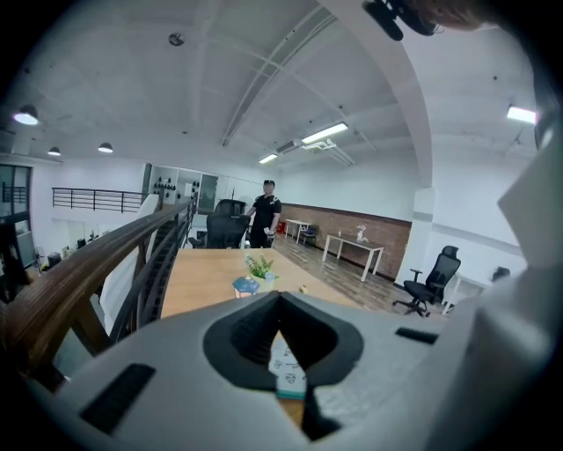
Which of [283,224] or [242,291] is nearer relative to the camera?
[242,291]

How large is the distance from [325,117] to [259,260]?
325.5 cm

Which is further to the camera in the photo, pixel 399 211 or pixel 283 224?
pixel 283 224

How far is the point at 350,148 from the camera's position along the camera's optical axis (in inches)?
120.32

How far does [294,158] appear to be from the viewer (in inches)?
178.69

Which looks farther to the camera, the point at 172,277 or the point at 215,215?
the point at 215,215

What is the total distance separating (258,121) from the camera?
3.032m

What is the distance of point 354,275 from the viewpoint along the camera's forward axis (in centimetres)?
251.7

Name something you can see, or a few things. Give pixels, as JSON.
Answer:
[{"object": "pouch", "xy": [289, 370]}]

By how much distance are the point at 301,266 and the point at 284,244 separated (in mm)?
1435

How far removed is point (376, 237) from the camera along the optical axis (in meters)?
2.763

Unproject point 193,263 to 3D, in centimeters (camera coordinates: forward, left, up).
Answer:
(67.6, 49.6, -22.4)

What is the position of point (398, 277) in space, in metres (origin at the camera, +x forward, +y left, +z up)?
(2.111, -2.481, -1.082)

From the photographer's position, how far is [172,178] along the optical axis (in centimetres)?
419.5

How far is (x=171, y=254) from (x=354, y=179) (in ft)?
13.230

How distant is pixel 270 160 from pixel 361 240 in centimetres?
442.1

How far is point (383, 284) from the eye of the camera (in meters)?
2.201

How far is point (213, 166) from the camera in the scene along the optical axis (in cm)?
446.0
